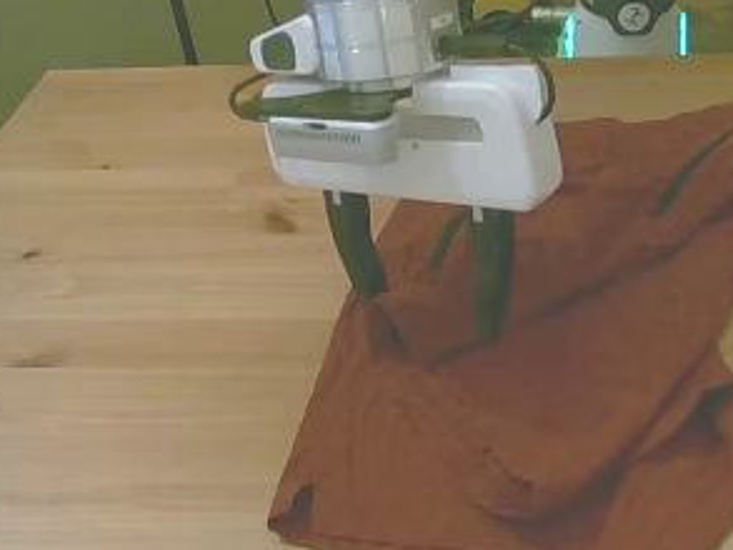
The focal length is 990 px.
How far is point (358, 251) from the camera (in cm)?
63.7
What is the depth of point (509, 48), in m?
0.532
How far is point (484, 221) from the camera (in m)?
0.570
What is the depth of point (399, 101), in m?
0.562
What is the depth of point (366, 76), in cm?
54.6
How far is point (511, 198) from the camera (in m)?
0.544
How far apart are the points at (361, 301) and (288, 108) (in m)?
0.136
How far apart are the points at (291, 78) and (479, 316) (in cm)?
18.4
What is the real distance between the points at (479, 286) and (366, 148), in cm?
10.7
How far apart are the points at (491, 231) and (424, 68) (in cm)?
10.5
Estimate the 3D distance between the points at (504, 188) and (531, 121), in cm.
4.1
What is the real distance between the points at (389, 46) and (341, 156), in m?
0.099
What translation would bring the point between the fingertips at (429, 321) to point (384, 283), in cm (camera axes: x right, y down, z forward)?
-3.1, -2.1, 2.3
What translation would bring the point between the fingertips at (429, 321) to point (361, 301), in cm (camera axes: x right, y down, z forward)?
-4.5, -1.1, 1.4
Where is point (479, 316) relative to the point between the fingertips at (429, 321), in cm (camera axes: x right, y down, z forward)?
3.2, -1.1, -4.1
